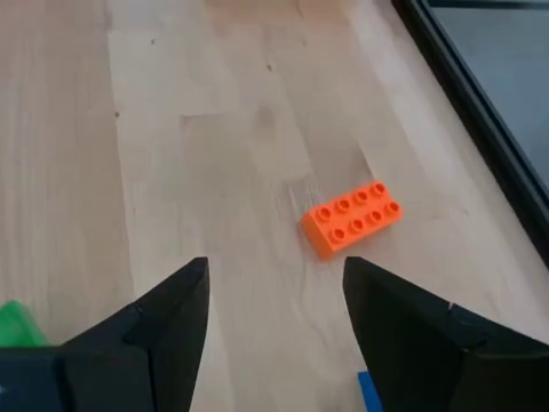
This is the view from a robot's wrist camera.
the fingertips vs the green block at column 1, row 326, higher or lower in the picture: higher
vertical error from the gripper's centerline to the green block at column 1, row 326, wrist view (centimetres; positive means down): +5.4
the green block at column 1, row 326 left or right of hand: left
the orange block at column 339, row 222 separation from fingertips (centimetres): 14.1
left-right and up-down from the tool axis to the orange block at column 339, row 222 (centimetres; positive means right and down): +5.2, +3.8
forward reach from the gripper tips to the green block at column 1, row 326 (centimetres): 4.2
